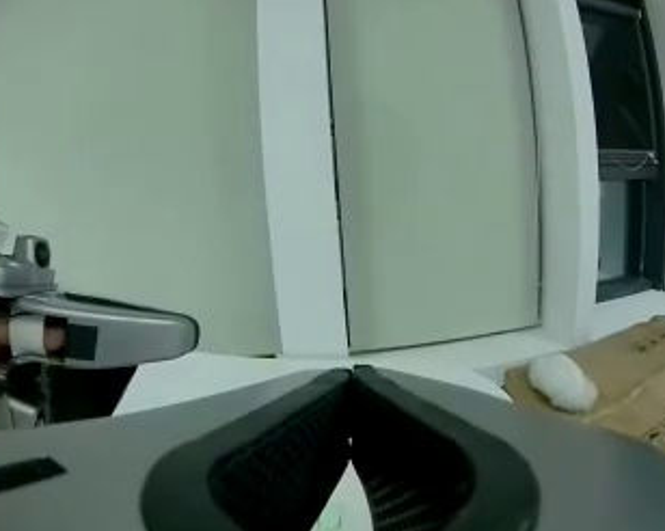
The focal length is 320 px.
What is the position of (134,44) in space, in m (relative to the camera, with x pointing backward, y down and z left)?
(-0.896, -0.754, 0.726)

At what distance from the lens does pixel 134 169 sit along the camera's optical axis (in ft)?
3.304

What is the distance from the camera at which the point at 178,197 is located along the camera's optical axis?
1.034m

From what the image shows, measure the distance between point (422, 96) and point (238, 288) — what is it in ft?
2.973

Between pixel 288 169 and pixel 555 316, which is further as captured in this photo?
pixel 555 316

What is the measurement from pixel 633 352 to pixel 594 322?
420 millimetres

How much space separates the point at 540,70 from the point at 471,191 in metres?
0.511

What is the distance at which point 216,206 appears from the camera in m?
1.043

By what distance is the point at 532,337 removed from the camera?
1.109m

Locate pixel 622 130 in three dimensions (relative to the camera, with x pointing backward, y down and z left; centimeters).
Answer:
(-103.1, -53.8, -127.3)

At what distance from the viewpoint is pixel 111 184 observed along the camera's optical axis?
101.7 centimetres

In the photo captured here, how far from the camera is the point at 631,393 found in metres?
0.582

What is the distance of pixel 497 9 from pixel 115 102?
56.73 inches

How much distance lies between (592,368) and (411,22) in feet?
3.952

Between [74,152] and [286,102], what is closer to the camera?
[286,102]

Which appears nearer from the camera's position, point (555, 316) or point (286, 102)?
point (286, 102)

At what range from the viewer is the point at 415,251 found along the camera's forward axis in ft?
3.579

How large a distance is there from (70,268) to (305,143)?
3.387 ft

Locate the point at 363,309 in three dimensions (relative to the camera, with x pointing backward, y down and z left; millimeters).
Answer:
(-1144, 156, -108)

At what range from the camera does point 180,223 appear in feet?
3.461

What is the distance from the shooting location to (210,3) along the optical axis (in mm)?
868
